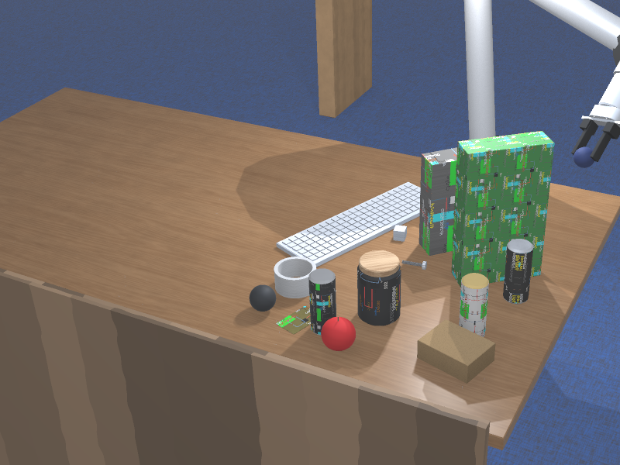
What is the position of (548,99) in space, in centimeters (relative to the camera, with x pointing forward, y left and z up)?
(460.7, -115.9, 64.7)

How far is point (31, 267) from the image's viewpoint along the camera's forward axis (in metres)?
2.183

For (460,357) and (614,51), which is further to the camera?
(614,51)

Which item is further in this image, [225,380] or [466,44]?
[466,44]

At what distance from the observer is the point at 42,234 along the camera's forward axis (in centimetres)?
231.0

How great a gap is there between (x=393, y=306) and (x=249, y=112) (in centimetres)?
281.9

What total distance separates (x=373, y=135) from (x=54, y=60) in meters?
2.055

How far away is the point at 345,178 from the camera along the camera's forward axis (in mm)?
2499

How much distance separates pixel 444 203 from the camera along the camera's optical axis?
6.898 ft

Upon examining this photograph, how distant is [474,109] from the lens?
2306mm

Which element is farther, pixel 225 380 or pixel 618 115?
pixel 618 115

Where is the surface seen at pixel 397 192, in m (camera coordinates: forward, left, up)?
(2.394, -0.222, 0.101)

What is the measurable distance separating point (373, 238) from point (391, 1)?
407.2cm

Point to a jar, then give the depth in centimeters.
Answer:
[379,287], 188.8 centimeters

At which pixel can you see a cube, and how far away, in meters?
(400, 233), 2.212 meters

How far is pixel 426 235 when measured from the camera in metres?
2.153

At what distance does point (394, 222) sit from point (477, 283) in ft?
1.562

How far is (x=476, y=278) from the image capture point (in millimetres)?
1842

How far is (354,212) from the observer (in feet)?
7.592
